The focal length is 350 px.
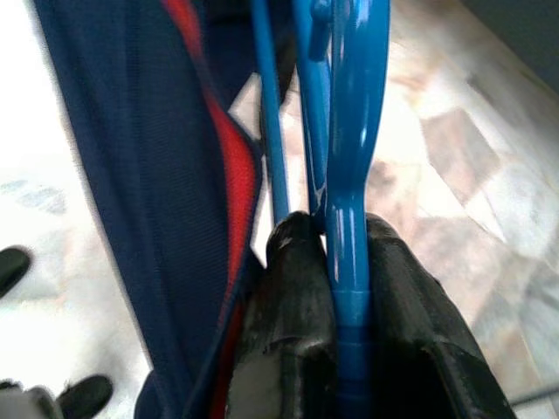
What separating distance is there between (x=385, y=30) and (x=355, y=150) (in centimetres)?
2.1

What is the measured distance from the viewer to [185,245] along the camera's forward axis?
9.7 centimetres

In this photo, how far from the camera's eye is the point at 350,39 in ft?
0.20

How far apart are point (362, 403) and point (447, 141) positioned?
3.996ft

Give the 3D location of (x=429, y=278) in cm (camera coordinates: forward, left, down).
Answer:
(6.7, -2.8, 1.4)

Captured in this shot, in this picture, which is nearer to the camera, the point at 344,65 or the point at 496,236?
the point at 344,65

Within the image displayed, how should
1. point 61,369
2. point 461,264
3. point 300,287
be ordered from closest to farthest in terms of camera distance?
point 300,287
point 61,369
point 461,264

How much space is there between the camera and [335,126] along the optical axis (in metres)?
0.06

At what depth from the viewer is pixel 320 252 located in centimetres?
7.2

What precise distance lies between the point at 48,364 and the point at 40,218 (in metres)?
0.30

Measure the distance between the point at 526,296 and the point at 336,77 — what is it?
47.60 inches

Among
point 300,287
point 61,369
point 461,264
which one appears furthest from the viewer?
point 461,264

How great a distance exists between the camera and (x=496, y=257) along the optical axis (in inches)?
40.77

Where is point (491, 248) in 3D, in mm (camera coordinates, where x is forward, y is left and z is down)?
(1042, -613, 126)

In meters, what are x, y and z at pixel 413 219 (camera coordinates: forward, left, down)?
(1.010, -0.374, 0.041)

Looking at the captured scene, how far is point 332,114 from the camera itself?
64 mm

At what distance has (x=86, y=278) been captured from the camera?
75.3cm

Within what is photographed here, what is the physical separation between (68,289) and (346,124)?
83.5 centimetres

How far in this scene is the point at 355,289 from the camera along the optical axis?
0.07m

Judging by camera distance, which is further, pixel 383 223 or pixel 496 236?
pixel 496 236

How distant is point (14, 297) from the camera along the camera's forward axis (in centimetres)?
71.0

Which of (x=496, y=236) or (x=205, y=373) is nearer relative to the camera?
(x=205, y=373)

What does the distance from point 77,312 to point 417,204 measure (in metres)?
0.89
